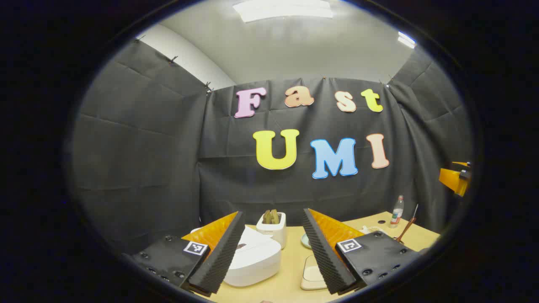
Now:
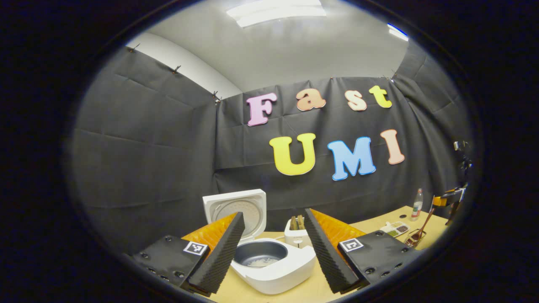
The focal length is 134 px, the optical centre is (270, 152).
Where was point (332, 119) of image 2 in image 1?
[318, 117]
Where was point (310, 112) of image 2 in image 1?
[297, 109]
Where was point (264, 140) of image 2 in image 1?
[248, 132]
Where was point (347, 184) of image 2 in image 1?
[327, 183]
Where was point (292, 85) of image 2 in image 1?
[284, 81]
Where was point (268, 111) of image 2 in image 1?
[256, 104]
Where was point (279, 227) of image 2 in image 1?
[253, 221]
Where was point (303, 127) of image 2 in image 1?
[288, 123]
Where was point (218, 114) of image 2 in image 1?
[207, 104]
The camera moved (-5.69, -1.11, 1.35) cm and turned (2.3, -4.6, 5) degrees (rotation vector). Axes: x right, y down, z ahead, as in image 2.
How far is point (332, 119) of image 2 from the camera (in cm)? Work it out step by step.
Match in image 1: (318, 117)
Lens distortion: too large to triangulate
Estimated depth ≈ 95.9 cm
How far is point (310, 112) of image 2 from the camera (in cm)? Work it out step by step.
Match in image 1: (297, 109)
Lens distortion: too large to triangulate
Estimated depth ≈ 102.4 cm
